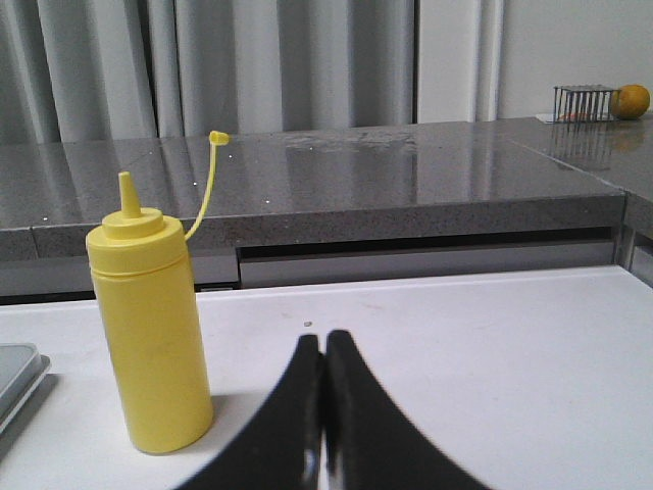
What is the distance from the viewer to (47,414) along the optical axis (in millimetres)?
412

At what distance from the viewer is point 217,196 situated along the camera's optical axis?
65.6 cm

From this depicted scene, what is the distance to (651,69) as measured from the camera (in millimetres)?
1123

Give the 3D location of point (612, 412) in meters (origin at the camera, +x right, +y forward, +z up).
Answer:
(0.216, 0.379, -0.134)

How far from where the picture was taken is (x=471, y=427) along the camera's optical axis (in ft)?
1.226

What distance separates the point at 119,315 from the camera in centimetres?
32.4

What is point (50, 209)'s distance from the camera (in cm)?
63.7

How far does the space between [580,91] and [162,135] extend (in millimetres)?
901

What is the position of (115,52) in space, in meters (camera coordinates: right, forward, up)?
(-0.449, 1.097, 0.391)

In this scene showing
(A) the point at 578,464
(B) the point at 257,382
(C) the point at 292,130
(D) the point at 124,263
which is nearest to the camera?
(D) the point at 124,263

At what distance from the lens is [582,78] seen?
3.703 feet

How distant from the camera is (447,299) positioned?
558 mm

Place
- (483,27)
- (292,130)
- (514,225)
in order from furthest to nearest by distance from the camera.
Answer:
(292,130) > (483,27) > (514,225)

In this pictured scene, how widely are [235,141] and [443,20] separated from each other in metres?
0.513

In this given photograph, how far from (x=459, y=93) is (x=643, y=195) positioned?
634 mm

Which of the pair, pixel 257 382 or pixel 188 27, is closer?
pixel 257 382

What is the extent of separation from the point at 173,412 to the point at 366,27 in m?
0.982

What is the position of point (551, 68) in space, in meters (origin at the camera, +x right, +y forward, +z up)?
(0.505, 1.122, 0.364)

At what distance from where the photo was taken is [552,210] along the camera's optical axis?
22.87 inches

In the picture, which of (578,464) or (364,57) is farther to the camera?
(364,57)

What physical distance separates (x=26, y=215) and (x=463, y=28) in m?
0.910

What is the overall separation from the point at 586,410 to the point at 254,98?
98.3cm

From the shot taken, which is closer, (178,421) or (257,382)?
(178,421)
